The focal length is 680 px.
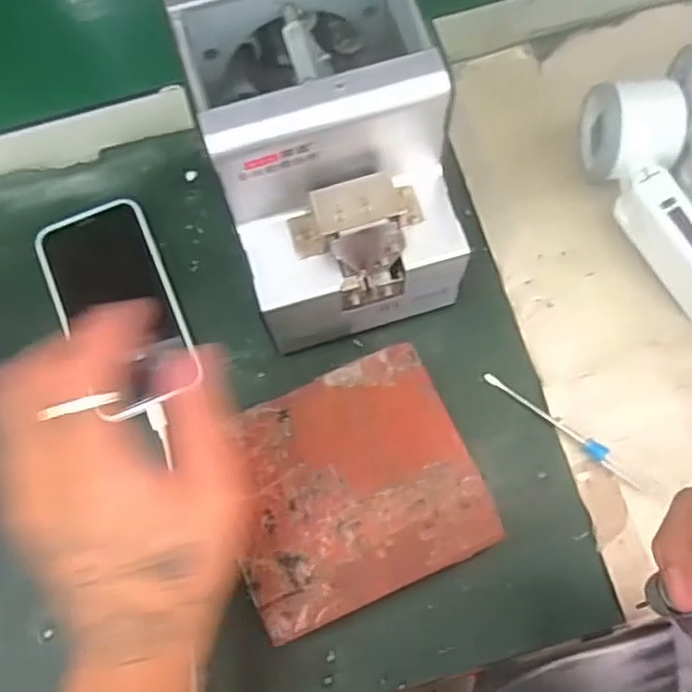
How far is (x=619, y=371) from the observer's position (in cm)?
43.6

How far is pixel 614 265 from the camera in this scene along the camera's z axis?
1.509 feet

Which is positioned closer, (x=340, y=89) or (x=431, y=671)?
(x=340, y=89)

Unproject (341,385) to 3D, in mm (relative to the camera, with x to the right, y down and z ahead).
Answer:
(-3, 25, 403)

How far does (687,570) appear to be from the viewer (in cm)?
23.7

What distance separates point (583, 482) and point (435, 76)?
248mm

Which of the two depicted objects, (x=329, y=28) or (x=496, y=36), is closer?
(x=329, y=28)

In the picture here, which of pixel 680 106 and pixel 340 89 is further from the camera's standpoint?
pixel 680 106

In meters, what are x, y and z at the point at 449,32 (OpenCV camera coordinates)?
(0.075, -0.223, 0.517)

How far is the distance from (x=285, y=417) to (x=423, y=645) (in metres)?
0.160

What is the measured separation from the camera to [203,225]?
1.588ft

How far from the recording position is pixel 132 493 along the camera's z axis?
0.875ft

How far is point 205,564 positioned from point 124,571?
0.119ft

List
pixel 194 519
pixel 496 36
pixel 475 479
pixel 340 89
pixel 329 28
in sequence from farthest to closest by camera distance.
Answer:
1. pixel 496 36
2. pixel 329 28
3. pixel 475 479
4. pixel 340 89
5. pixel 194 519

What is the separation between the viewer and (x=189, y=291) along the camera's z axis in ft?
1.542

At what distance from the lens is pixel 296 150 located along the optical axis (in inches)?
13.90

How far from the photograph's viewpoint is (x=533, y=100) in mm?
509

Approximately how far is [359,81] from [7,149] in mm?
291

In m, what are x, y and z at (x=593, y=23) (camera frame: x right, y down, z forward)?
(0.181, -0.231, 0.520)

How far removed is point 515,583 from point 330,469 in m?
0.136

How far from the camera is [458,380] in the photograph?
441 mm

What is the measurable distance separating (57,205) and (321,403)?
0.243 metres

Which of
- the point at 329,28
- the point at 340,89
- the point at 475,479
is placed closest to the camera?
the point at 340,89
